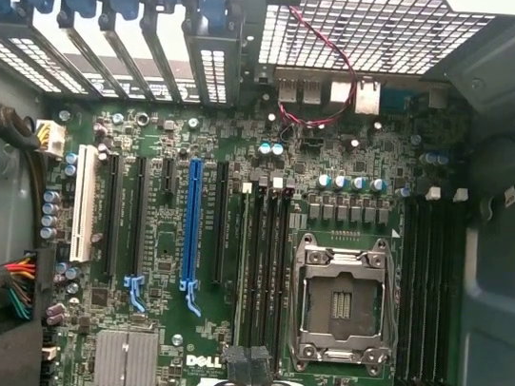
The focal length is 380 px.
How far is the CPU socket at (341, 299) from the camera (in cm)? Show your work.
True size: about 8.4 cm
Opposite edges: (337, 362), (346, 249)
Size in the image = sqrt((346 - 337)^2 + (362 - 249)^2) = 113 px
Depth = focal length * true size / size in the image = 380 * 8.4 / 113 = 28.2 cm
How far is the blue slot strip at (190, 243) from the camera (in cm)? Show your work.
True size: about 11.1 cm
Opposite edges: (190, 311), (192, 159)
Size in the image = sqrt((192 - 190)^2 + (311 - 159)^2) = 152 px
Depth = focal length * true size / size in the image = 380 * 11.1 / 152 = 27.8 cm
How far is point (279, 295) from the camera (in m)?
0.28
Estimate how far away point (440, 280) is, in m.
0.28
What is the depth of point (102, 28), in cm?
18.2
